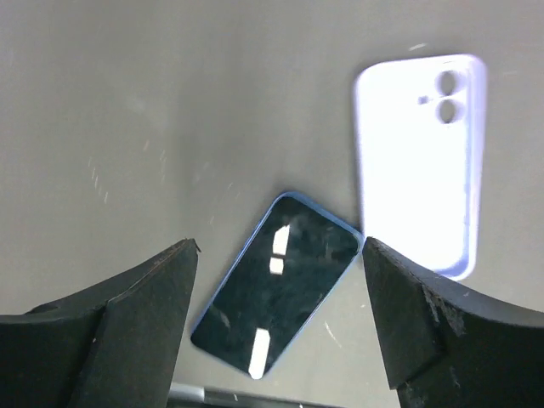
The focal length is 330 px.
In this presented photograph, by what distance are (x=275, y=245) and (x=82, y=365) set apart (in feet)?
0.59

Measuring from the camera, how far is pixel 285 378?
0.28m

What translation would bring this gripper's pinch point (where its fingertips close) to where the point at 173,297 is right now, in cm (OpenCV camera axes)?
(-3.7, 1.4, -3.2)

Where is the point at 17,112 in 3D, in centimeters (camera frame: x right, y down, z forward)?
(-17.6, -6.3, 22.3)

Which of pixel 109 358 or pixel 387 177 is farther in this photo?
pixel 387 177

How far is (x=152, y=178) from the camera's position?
0.23 m

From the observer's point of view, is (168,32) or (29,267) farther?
(29,267)

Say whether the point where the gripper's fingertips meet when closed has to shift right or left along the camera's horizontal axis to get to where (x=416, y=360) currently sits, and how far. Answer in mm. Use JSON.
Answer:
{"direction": "right", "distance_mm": 37}

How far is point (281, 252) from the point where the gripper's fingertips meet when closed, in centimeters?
9.4

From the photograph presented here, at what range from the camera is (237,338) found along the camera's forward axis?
26.2 cm

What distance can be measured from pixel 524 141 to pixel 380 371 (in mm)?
204

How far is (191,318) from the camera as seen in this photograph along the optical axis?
0.26 metres

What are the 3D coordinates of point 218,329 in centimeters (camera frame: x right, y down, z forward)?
(-4.5, 9.8, 25.9)

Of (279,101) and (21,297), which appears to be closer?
(279,101)

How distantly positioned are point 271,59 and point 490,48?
0.14 metres

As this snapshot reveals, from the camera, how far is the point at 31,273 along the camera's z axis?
254 millimetres

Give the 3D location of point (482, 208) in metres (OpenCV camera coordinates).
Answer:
(0.147, 0.003, 0.234)

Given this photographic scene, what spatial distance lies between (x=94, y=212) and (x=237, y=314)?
13.0 cm

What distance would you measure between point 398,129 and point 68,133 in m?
0.22

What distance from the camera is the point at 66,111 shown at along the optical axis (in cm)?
22.3

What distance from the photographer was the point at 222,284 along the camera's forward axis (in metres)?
0.25

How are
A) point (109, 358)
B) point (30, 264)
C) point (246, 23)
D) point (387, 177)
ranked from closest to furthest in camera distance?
point (109, 358) < point (246, 23) < point (387, 177) < point (30, 264)

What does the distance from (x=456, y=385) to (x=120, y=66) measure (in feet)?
0.79

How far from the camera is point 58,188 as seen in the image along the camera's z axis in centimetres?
23.6

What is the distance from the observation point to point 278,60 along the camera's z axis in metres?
0.21

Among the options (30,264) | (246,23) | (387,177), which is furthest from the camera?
(30,264)

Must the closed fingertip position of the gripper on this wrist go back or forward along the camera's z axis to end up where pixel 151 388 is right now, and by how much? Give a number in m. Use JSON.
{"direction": "back", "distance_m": 0.051}
